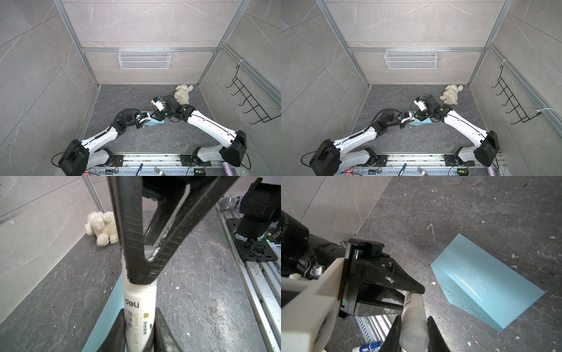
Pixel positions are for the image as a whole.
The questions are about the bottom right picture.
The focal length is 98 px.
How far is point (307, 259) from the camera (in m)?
0.13
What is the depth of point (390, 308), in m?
0.13
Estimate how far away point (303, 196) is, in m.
0.41
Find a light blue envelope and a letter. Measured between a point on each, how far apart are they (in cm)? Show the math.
Light blue envelope: pixel (494, 275), depth ≈ 24.4 cm
Letter: pixel (467, 286), depth ≈ 26.4 cm
Gap in the image plane ≈ 6.3 cm
Depth gap = 26.4 - 24.4 = 2.0 cm
Total distance = √(gap in the image plane² + depth gap²) = √(6.3² + 2.0²) = 6.6 cm
